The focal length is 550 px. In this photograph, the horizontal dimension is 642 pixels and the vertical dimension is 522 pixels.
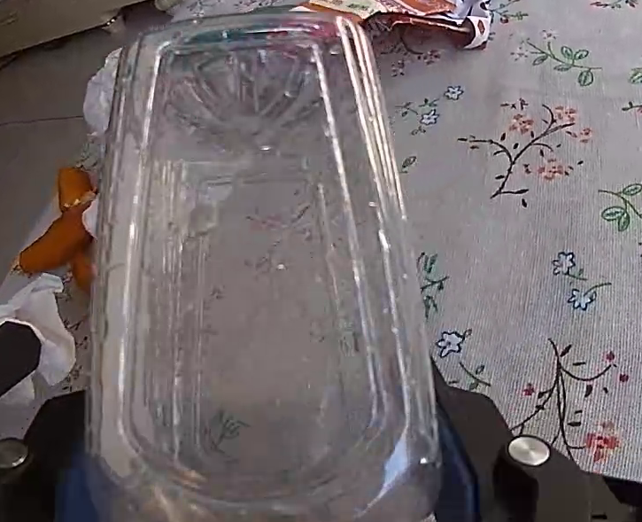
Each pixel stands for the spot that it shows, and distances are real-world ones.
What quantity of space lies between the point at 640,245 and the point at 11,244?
130.1 centimetres

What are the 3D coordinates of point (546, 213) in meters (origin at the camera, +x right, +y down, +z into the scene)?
(0.081, -0.016, 0.182)

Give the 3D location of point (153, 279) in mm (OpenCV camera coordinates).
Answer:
(-27, 3, 85)

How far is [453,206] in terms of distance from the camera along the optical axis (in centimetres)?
20.0

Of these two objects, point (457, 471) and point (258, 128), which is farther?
point (258, 128)

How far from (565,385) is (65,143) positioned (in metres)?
1.416

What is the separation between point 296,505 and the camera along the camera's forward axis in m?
0.071

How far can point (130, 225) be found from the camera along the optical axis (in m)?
0.089

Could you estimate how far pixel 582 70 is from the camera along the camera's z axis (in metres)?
0.210

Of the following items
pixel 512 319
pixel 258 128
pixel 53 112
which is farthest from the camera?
pixel 53 112

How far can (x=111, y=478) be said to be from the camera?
0.071m

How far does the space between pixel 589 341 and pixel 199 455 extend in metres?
0.126

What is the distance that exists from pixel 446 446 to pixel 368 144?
0.055 m

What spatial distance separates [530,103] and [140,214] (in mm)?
182

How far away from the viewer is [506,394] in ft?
0.504

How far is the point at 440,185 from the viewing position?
20.8 cm

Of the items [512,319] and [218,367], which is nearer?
[218,367]

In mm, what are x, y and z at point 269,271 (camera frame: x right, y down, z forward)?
(-8, 2, 86)

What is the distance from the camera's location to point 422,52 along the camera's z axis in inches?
10.15

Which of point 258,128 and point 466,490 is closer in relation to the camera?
point 466,490

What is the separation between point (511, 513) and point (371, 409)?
0.027m

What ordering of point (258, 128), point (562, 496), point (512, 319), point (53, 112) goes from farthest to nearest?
point (53, 112)
point (512, 319)
point (258, 128)
point (562, 496)

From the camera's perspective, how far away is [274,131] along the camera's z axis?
99mm
